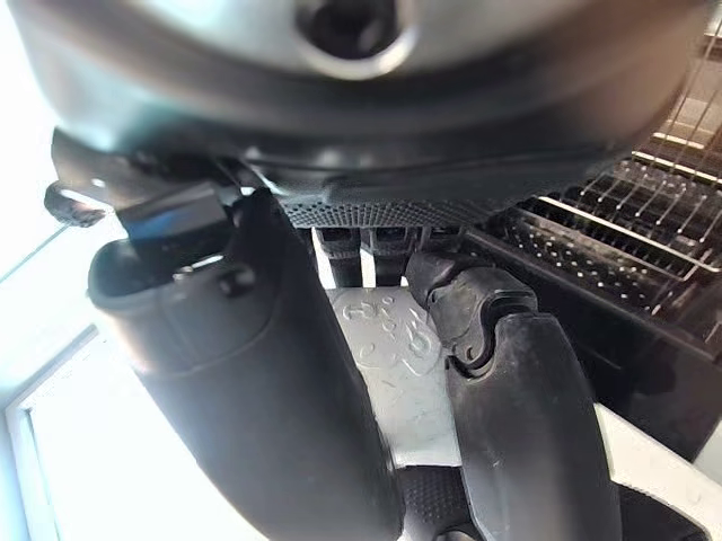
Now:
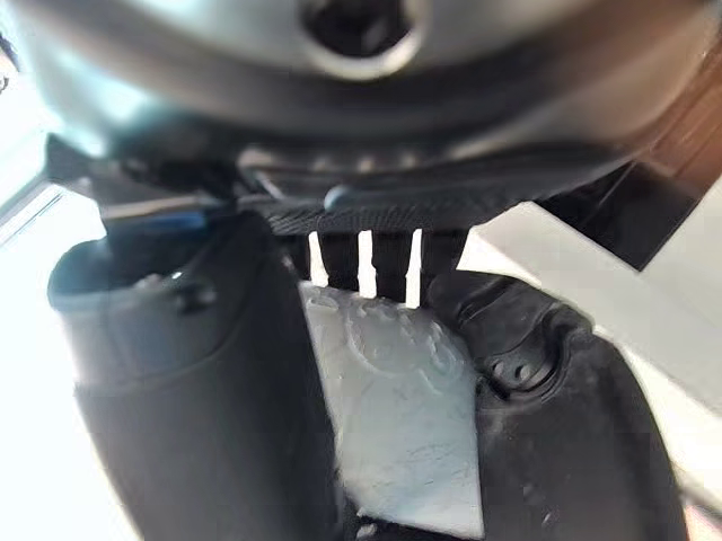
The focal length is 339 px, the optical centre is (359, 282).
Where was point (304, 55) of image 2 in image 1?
moved
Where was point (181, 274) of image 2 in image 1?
moved
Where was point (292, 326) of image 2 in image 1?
on the gripper
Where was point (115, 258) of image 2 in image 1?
on the gripper
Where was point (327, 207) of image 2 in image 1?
on the gripper
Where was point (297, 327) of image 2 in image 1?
on the gripper
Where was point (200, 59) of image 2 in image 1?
on the gripper
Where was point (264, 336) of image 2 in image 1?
on the gripper
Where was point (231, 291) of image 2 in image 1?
on the gripper
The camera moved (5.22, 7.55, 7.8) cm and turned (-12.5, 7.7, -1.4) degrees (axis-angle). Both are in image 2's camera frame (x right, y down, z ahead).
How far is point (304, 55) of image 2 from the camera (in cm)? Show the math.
Same point in image 1: it moved, so can't triangulate
Estimated depth ≈ 4.2 cm
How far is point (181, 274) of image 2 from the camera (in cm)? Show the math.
Same point in image 1: it moved, so can't triangulate
Estimated depth ≈ 4.6 cm
